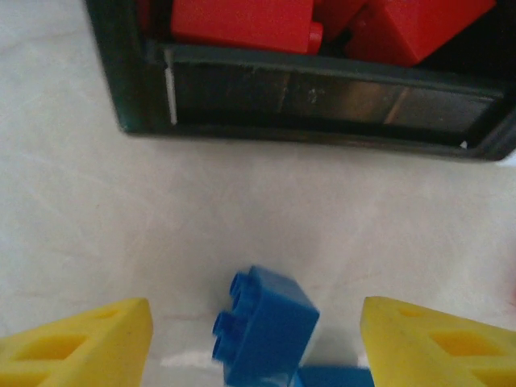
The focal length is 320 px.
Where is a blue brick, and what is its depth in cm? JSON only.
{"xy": [266, 322], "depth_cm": 9.4}
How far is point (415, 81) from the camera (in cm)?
8.3
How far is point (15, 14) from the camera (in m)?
0.109
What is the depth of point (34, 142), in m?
0.112
